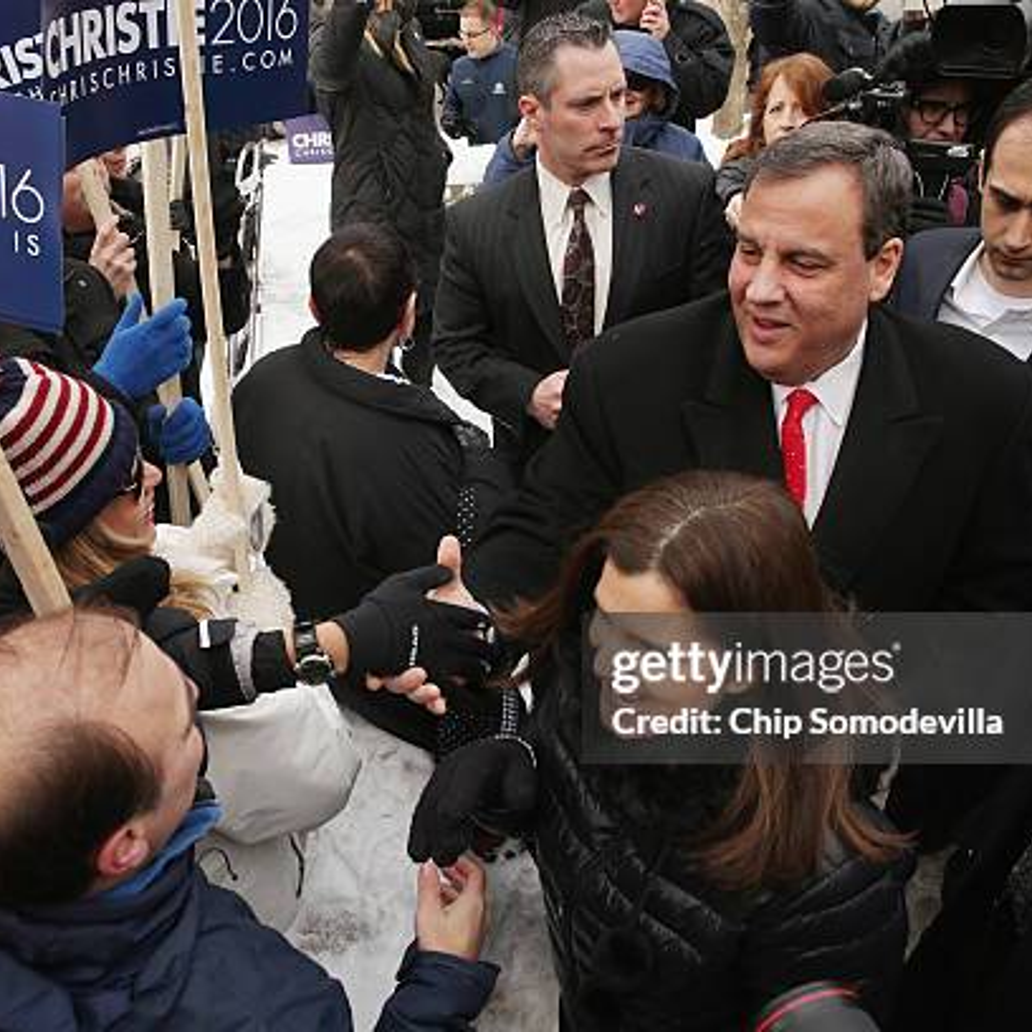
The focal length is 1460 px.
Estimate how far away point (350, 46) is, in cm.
363.6
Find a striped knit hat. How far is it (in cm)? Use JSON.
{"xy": [29, 431], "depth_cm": 163.0}
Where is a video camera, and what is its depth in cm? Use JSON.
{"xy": [891, 107], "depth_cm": 291.4}
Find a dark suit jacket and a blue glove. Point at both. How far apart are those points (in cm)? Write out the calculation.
Dark suit jacket: at (881, 486), depth ≈ 175.9 cm
Blue glove: at (145, 347), depth ≈ 203.0 cm
Gap in the image plane ≈ 96.1 cm
Depth gap = 203.0 - 175.9 = 27.1 cm
Distance = √(gap in the image plane² + depth gap²) = √(96.1² + 27.1²) = 99.8 cm
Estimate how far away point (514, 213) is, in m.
2.668
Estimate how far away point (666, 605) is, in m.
1.409
